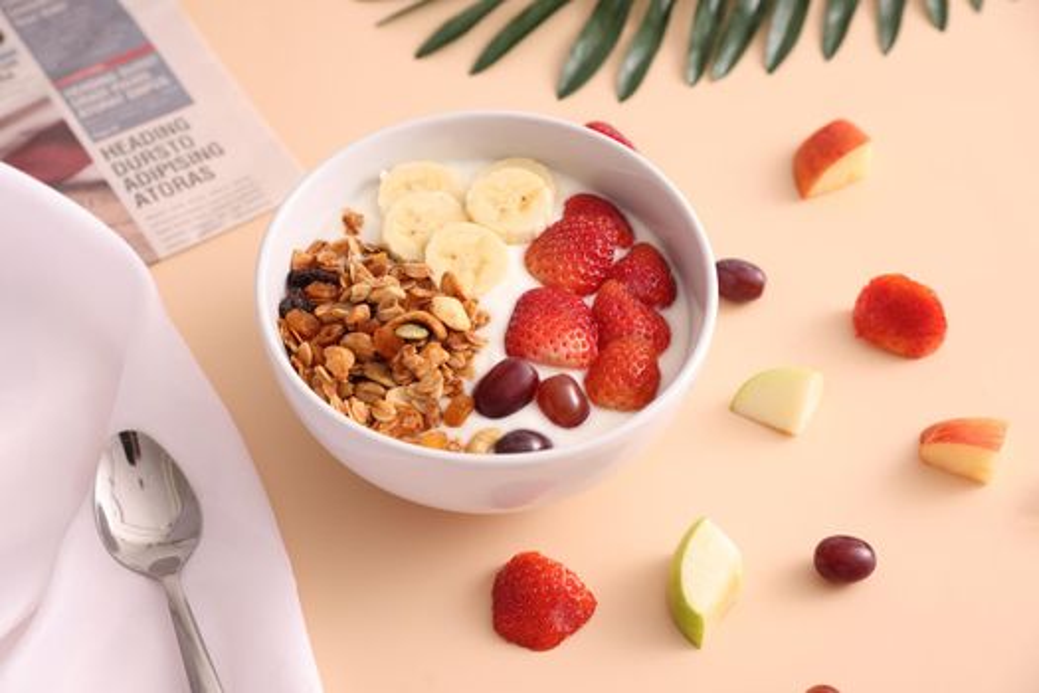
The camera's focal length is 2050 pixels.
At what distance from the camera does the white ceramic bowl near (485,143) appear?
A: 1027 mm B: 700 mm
B

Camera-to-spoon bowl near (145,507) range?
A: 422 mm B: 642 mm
B

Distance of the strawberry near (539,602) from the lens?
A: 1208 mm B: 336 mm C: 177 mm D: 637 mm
D

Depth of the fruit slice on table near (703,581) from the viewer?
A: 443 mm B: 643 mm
B

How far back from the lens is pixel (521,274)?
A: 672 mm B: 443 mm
A

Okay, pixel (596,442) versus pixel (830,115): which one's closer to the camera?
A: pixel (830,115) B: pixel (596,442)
B

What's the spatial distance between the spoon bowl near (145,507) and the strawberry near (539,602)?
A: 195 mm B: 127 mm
B

